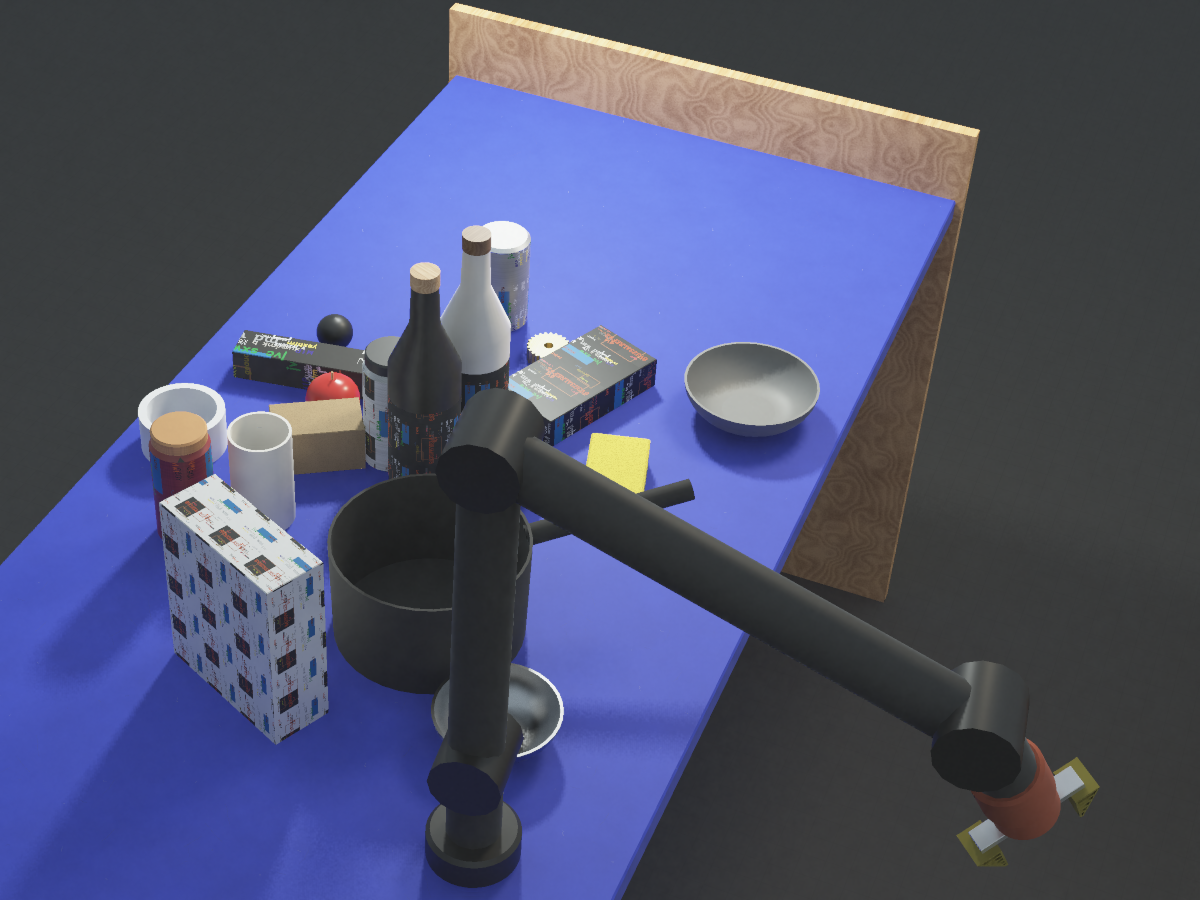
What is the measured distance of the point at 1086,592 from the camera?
129.63 inches

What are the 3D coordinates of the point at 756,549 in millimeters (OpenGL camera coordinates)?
(167, -106, -2227)

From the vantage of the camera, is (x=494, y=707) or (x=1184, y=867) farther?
(x=1184, y=867)

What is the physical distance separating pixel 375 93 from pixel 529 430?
289.2 centimetres

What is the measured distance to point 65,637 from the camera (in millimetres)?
2068

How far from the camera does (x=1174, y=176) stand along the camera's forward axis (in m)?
4.277

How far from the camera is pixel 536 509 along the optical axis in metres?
1.571

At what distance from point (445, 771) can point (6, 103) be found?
2853mm

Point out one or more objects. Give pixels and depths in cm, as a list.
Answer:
- ball (334, 330): 242.3 cm

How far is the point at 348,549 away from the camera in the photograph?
82.85 inches

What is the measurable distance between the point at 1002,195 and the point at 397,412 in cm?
232.6

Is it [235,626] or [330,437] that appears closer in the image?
[235,626]

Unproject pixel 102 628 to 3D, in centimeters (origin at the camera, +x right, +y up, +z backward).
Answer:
(-49.5, -17.8, -208.0)

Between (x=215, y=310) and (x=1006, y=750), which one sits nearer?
(x=1006, y=750)

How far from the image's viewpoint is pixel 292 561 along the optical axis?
1.883 meters

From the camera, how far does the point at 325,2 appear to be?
15.222 ft

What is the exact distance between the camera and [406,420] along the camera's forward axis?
2141mm

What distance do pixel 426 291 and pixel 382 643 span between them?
34.9 cm
